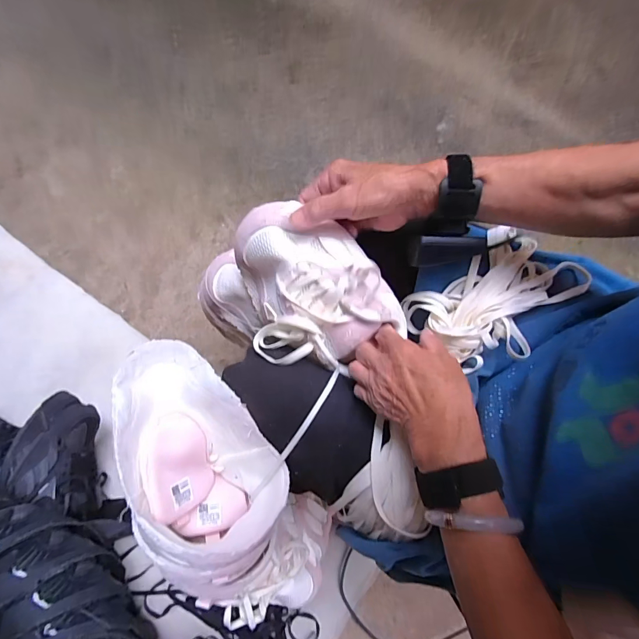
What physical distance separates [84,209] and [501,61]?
1.235 meters

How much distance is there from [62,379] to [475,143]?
115.9cm

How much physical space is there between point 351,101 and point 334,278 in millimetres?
922

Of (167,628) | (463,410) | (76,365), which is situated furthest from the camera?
(76,365)

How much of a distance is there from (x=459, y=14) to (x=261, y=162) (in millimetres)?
805

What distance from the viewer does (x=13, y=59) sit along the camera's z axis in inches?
49.62

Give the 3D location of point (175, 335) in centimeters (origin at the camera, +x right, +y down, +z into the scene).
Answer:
(-32.1, 3.8, 84.9)

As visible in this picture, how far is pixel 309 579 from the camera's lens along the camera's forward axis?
0.535 metres

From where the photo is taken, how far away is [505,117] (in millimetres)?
1071

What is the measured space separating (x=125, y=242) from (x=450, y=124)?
891 mm

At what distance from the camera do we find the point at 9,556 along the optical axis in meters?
0.466

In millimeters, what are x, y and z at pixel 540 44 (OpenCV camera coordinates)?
(660, -819, 1194)

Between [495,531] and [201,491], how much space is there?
11.73 inches

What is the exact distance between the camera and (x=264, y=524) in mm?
347

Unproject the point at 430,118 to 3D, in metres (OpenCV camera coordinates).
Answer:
(0.302, -0.541, 1.070)

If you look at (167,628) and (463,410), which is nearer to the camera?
(463,410)

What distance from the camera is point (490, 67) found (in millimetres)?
1155

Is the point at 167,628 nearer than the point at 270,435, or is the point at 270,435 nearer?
the point at 270,435

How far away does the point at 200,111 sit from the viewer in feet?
3.501

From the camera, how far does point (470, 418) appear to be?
0.926ft

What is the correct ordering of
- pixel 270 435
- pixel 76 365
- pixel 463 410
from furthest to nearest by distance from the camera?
pixel 76 365 > pixel 270 435 > pixel 463 410

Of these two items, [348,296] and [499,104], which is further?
[499,104]

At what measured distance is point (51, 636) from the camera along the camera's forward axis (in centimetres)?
44.5
